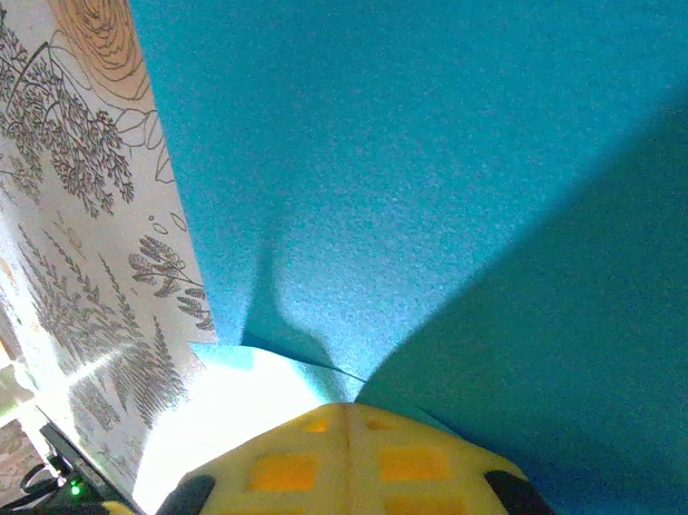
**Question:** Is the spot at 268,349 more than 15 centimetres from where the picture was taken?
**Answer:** No

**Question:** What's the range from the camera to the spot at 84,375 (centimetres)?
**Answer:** It's 23.6 centimetres away.

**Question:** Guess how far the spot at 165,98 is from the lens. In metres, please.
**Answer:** The depth is 0.083 metres.

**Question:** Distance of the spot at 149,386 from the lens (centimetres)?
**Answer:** About 17.1 centimetres.

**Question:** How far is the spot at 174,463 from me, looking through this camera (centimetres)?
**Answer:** 20.2 centimetres or so.

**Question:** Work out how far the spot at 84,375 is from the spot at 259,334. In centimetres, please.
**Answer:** Roughly 19.0 centimetres in a straight line.

